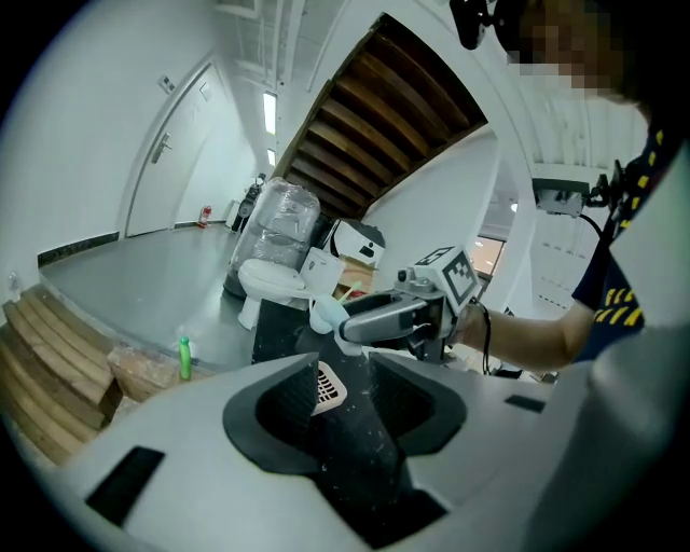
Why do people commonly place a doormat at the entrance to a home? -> It helps to remove dirt and moisture from shoes before people enter.
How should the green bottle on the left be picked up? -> Gently around its middle, kept upright
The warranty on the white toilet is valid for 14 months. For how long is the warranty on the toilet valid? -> 14 months
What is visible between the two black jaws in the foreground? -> A pale, slotted object
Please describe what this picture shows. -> A wide-angle view from a gripper shows a white-walled room with a wooden staircase, a white toilet, a plastic-wrapped item, a green bottle and a person operating another gripper.
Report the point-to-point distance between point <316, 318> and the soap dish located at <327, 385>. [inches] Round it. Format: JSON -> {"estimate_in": 7}
